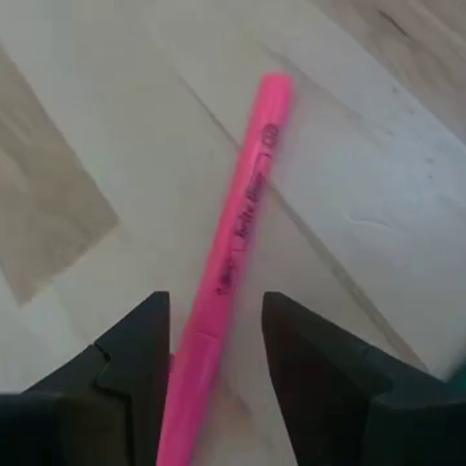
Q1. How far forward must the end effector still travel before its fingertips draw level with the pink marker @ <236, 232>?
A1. 1.7 centimeters

